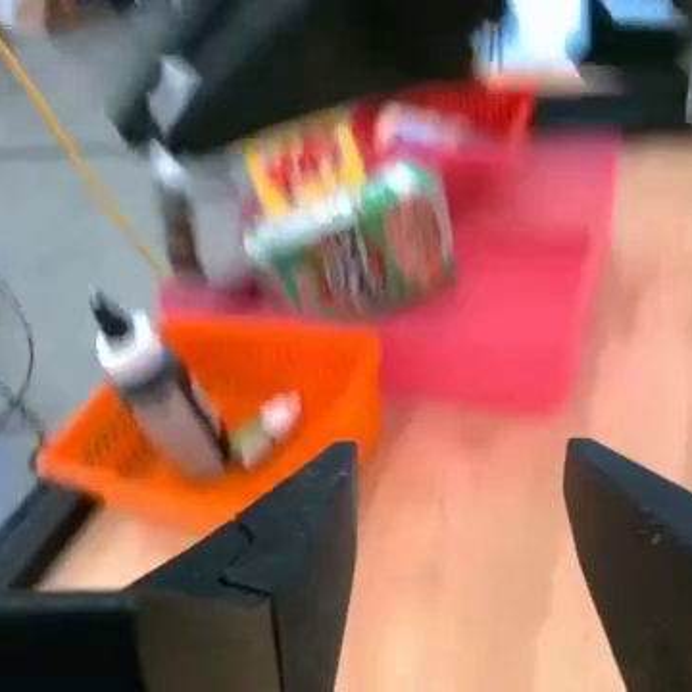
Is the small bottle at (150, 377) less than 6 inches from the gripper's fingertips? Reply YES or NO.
NO
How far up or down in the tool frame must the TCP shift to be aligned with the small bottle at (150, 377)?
down 2.3 inches
